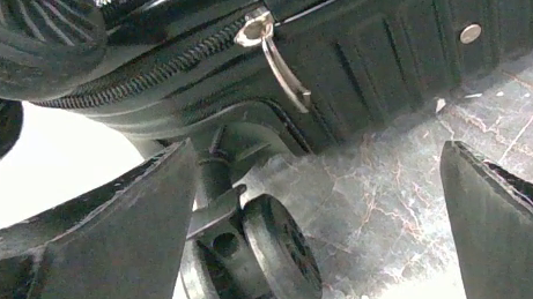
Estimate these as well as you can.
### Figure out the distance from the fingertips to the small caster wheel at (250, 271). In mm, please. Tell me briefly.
Distance is 75 millimeters.

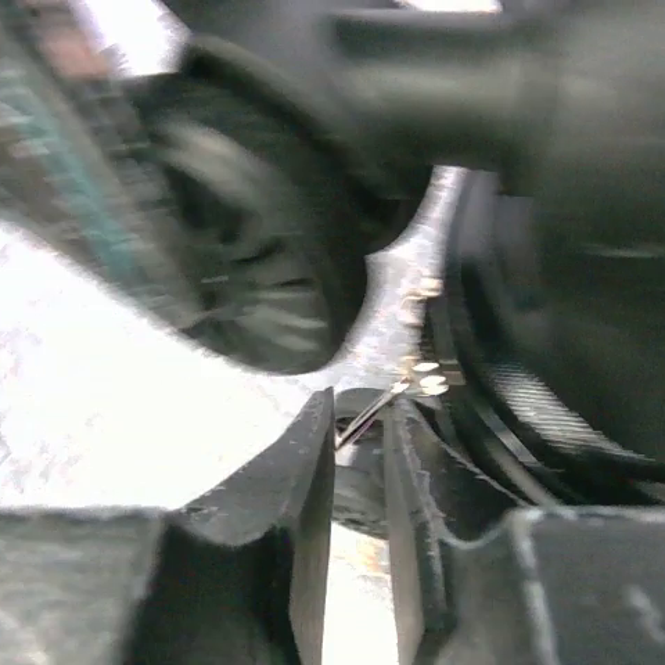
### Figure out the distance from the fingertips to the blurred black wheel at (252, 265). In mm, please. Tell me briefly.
Distance is 74 millimeters.

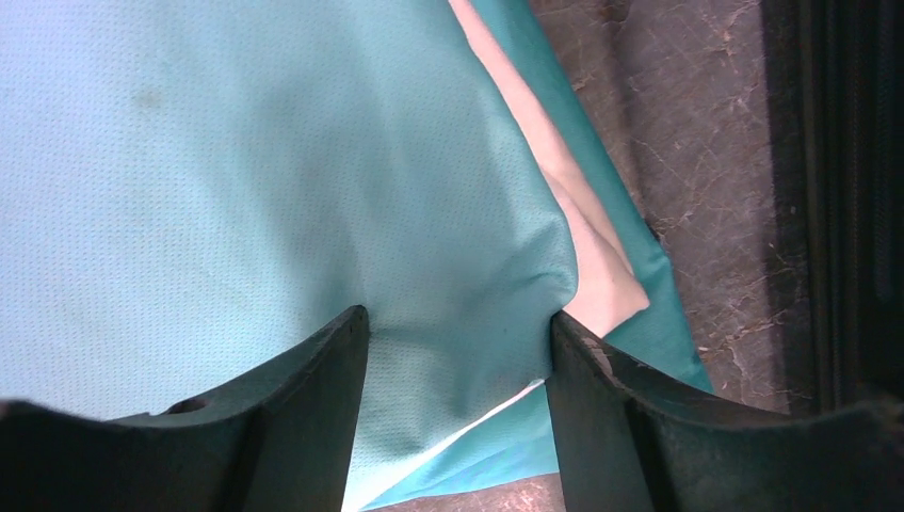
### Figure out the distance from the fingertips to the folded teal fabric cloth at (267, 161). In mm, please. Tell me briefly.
Distance is 74 millimeters.

